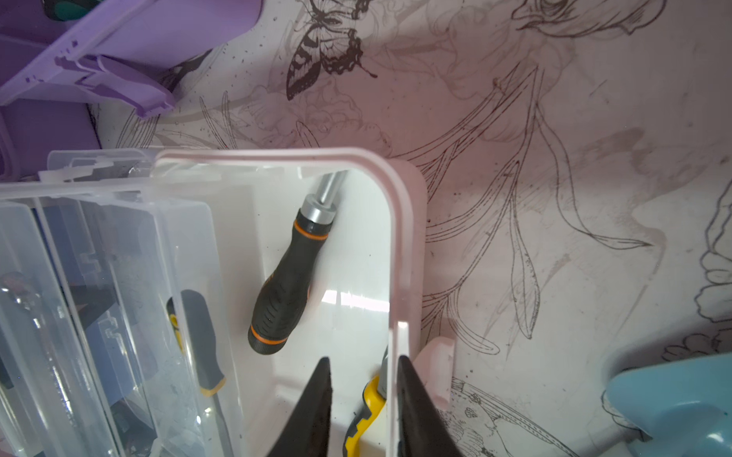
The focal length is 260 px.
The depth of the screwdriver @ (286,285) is 17.6 centimetres.
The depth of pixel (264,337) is 18.5 centimetres.
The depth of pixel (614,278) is 13.2 centimetres.
